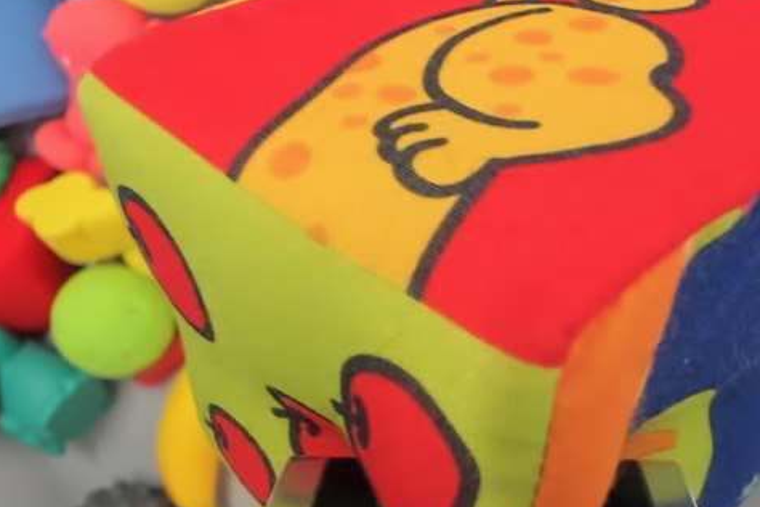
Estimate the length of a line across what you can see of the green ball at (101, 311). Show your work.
Physical size ≈ 6.0 cm
Edges: (69, 279), (153, 363)
Apparent size = √((153 − 69)² + (363 − 279)²) = 119 px
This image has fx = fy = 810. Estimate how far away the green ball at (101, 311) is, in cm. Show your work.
Distance from the camera = focal length × physical size / apparent size = 810 × 6.0 / 119 = 40.8 cm
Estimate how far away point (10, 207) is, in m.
0.420
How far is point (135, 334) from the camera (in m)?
0.426
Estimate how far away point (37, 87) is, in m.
0.405
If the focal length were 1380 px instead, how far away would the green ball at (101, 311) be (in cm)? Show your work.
Distance from the camera = focal length × physical size / apparent size = 1380 × 6.0 / 119 = 69.6 cm
